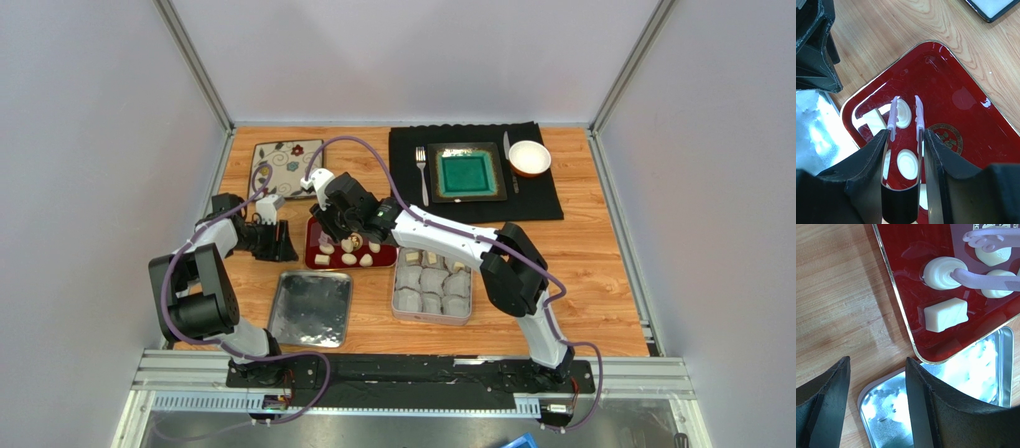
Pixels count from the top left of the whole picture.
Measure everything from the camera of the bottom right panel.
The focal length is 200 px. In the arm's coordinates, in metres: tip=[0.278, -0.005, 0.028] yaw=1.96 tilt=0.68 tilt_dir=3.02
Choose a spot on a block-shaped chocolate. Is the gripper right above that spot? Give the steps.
Block-shaped chocolate: pixel (945, 314)
Going straight down, the gripper lands at: (868, 353)
Offset right in the image: about 0.062 m
Offset up in the image: about 0.032 m
Image right, in the arm's axes = (cos(yaw), sin(yaw)) = (cos(1.96), sin(1.96)) = (-0.379, 0.925)
Image up, in the arm's axes = (-sin(yaw), cos(yaw)) = (-0.925, -0.379)
Move = offset right * image right + offset up * image up = 0.062 * (-0.379, 0.925) + 0.032 * (-0.925, -0.379) = (-0.053, 0.045) m
Goal = tip + move = (0.278, -0.005) + (-0.053, 0.045) = (0.225, 0.040) m
Length of the move = sqrt((-0.053)^2 + 0.045^2) = 0.070 m
Lined up (within 0.02 m)? 0.070 >= 0.02, so no
